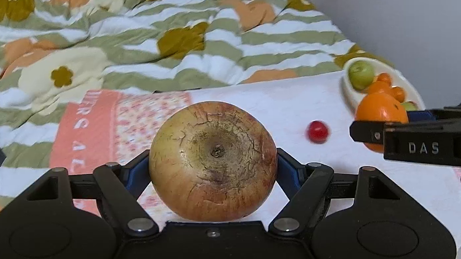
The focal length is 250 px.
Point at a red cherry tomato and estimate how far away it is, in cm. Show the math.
Pixel: (318, 130)
Endpoints: (317, 120), (317, 143)
Apparent size = 143 - 120 = 23 px
True size ≈ 3.1 cm
Distance = focal length * true size / apparent size = 250 * 3.1 / 23 = 33.7 cm
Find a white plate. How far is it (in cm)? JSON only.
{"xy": [353, 97], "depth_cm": 36.3}
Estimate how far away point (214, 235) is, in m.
0.060
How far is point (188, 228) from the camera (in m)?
0.062
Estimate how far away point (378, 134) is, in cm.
13.5
